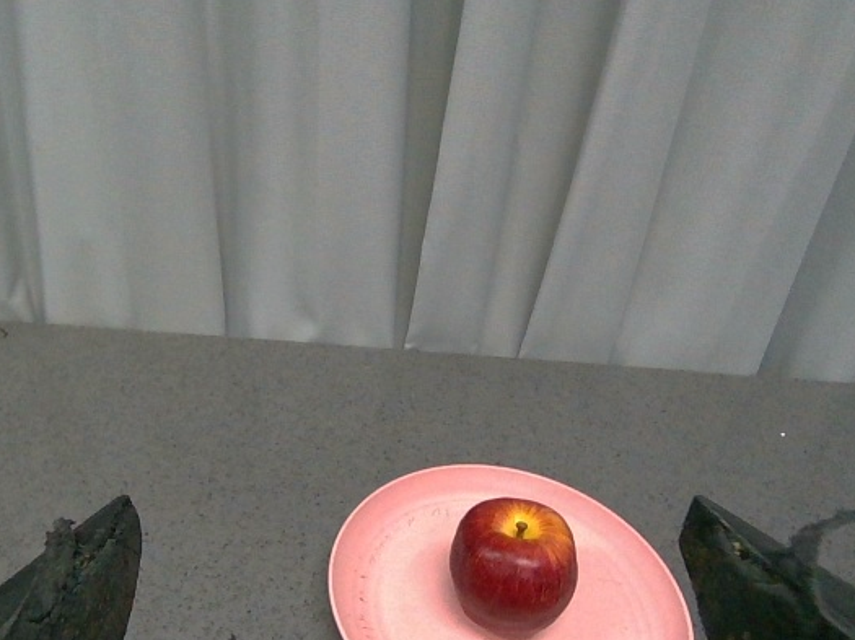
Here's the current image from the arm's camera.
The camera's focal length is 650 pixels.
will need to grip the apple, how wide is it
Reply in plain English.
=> The apple is approximately 0.074m in width.
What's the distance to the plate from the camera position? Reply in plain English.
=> The camera is separated from the plate by 0.425m.
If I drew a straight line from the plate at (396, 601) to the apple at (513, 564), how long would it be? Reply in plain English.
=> The 3D distance between the plate and the apple comes to 0.090m.
